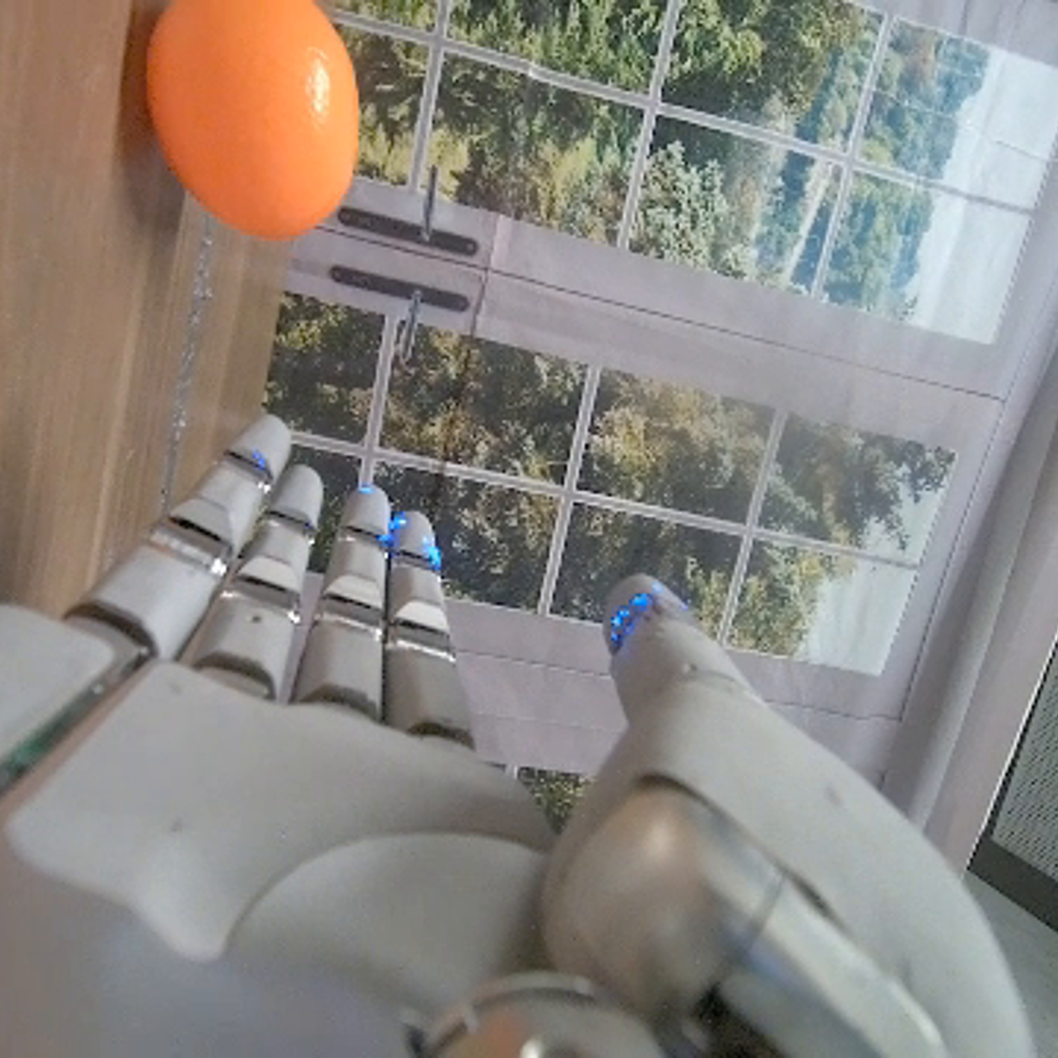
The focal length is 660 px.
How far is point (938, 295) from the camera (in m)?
0.662
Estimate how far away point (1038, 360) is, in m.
0.682
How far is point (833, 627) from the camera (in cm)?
72.4
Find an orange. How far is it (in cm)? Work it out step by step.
Position in the image: (251, 110)
Edges: (151, 120), (357, 120)
Apparent size = 357 - 151 = 206 px
Physical size: about 6.9 cm
Distance = focal length * physical size / apparent size = 660 * 6.9 / 206 = 22.1 cm
